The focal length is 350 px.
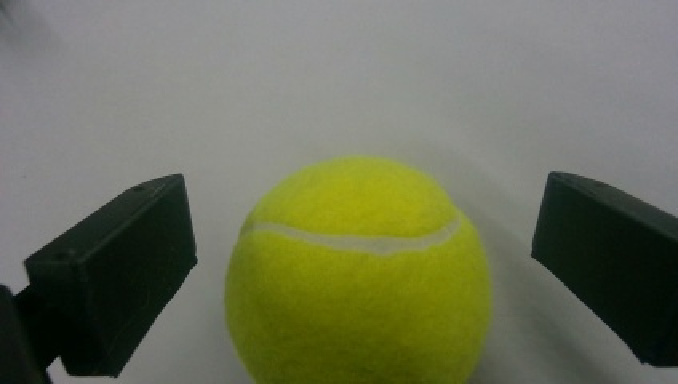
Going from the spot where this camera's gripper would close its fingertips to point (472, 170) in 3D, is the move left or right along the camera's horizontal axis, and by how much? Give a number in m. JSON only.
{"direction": "right", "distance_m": 0.040}

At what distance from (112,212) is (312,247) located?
4.1 centimetres

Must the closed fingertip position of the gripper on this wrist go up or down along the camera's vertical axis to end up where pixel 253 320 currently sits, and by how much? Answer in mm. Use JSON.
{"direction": "down", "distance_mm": 18}

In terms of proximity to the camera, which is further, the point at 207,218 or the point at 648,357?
the point at 207,218

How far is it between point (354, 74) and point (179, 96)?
9.0 centimetres

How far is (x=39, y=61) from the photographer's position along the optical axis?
219 millimetres

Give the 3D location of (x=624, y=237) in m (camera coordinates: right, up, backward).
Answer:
(0.054, -0.009, -0.065)

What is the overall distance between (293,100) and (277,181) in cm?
4.0

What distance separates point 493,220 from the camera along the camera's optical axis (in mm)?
119

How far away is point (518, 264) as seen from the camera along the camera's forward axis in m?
0.113

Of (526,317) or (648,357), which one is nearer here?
(648,357)

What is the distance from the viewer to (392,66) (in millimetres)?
151

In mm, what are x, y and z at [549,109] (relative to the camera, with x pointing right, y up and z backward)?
(78, 30, -128)

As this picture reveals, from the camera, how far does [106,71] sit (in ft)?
0.651

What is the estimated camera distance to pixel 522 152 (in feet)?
0.410

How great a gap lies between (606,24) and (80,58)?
271 millimetres

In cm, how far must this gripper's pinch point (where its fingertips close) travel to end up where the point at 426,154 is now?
3.9

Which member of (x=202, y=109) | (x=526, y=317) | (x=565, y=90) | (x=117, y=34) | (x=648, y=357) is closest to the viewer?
(x=648, y=357)

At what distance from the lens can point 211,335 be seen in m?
0.129

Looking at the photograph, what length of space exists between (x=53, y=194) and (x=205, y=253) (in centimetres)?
10.0

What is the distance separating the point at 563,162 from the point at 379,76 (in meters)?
0.079

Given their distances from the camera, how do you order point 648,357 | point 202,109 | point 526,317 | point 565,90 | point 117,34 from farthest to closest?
point 117,34, point 202,109, point 565,90, point 526,317, point 648,357

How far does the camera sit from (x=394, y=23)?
0.523 ft

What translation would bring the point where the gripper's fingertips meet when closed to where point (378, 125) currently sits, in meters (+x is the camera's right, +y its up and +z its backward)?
(0.007, 0.034, -0.031)

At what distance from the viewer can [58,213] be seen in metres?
0.170

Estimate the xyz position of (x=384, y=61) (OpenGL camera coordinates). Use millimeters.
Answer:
(20, 57, -153)

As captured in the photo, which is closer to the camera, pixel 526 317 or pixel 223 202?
pixel 526 317
